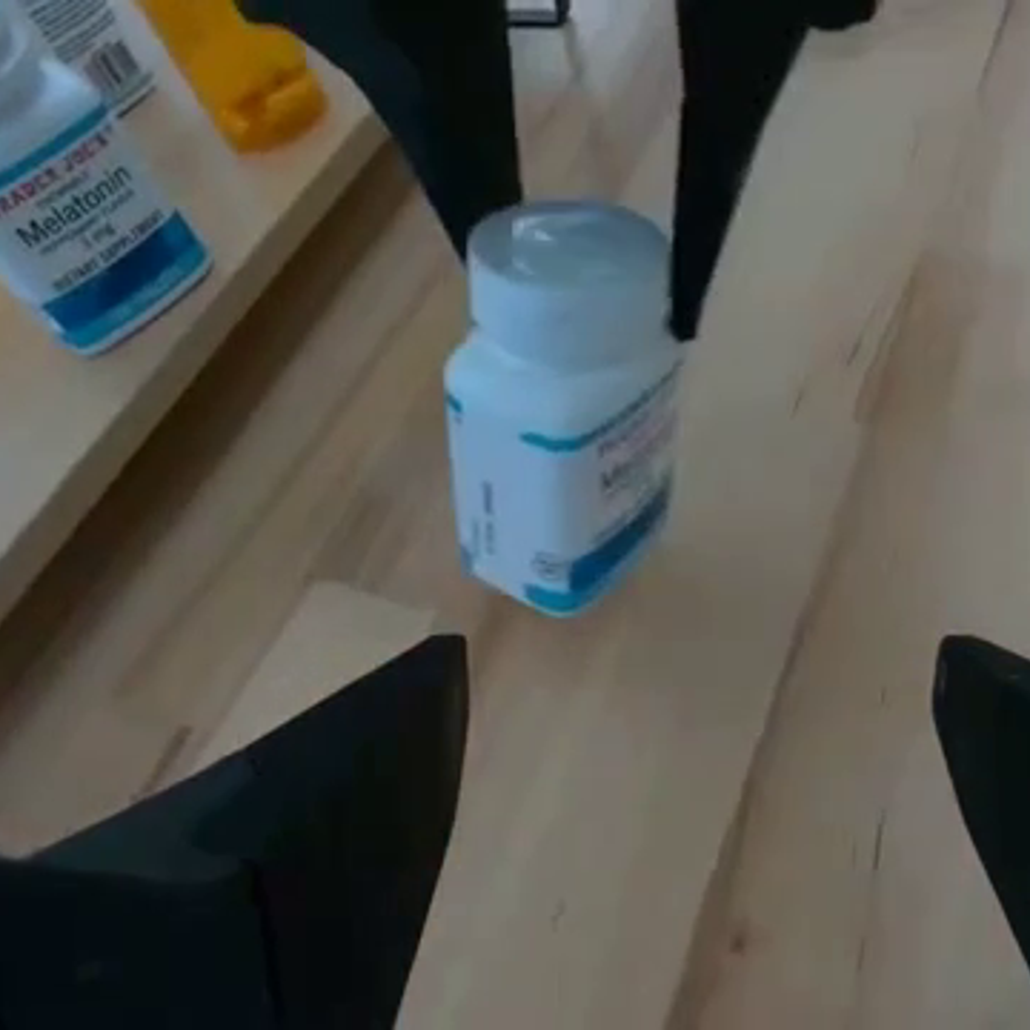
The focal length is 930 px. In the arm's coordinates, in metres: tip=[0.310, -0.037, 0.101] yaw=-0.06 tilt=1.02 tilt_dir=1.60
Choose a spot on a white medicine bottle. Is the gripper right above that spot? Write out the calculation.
White medicine bottle: at (565, 404)
Going straight down, the gripper lands at: (756, 932)
Offset right in the picture ≈ -0.028 m
Offset up in the picture ≈ 0.076 m
Picture right, in the arm's axes = (cos(yaw), sin(yaw)) = (cos(-0.06), sin(-0.06)) = (0.998, -0.060)
Picture up, in the arm's axes = (-sin(yaw), cos(yaw)) = (0.060, 0.998)
Move = offset right * picture right + offset up * picture up = -0.028 * (0.998, -0.060) + 0.076 * (0.060, 0.998) = (-0.023, 0.078) m
Goal = tip + move = (0.310, -0.037) + (-0.023, 0.078) = (0.287, 0.041) m
Length of the move = sqrt((-0.023)^2 + 0.078^2) = 0.081 m
Lined up (within 0.02 m)? 0.081 >= 0.02, so no
